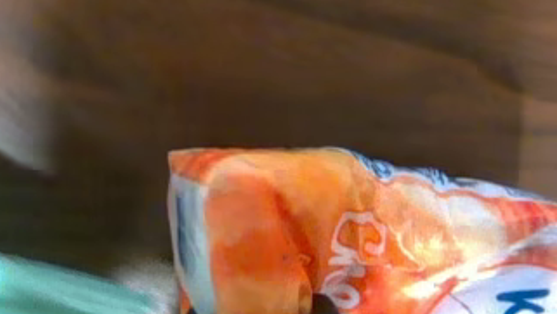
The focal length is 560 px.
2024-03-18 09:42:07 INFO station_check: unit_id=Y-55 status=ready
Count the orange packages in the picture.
There is one orange package.
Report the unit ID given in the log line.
Y-55
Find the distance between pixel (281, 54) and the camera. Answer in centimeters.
10.3 cm
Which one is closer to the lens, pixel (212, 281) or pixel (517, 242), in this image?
pixel (212, 281)
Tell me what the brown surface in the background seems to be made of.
It seems to be made of wood.
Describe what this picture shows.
A crinkled orange and white package with pale lettering lies in front of a brown surface, with a blurry teal object at the lower left.
